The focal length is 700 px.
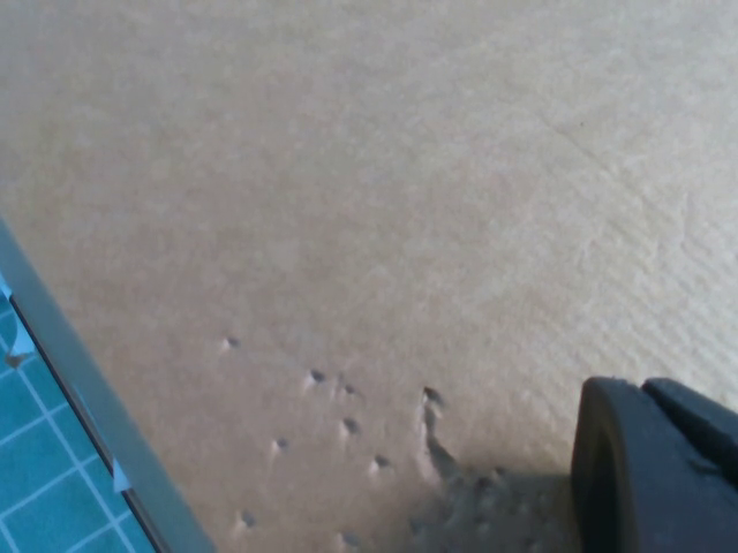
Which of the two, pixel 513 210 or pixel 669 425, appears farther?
pixel 513 210

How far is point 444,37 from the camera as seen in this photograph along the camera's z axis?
0.176 meters

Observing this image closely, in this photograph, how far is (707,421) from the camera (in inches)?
3.86

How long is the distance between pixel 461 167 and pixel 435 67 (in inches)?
1.26

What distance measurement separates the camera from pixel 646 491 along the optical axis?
82 mm

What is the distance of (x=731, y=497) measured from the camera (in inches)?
3.20

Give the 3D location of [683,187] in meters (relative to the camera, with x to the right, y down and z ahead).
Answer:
(0.071, -0.022, 0.155)

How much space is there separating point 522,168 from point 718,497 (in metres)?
0.089

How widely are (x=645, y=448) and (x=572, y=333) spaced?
1.67 inches

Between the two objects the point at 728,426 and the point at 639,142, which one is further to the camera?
the point at 639,142

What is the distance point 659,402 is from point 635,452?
1.9cm

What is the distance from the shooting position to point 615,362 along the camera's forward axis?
0.130 metres

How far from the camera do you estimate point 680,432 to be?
9.7 centimetres

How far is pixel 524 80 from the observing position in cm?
17.0

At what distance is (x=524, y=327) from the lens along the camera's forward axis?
13.2cm

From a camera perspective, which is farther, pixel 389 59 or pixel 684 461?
pixel 389 59

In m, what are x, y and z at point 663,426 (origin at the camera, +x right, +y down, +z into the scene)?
(0.042, 0.020, 0.098)

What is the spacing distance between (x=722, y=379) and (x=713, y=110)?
76 millimetres

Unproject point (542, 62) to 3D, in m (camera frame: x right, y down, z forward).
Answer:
(0.045, -0.055, 0.174)

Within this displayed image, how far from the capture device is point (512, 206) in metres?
0.148

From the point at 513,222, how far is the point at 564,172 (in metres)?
0.020
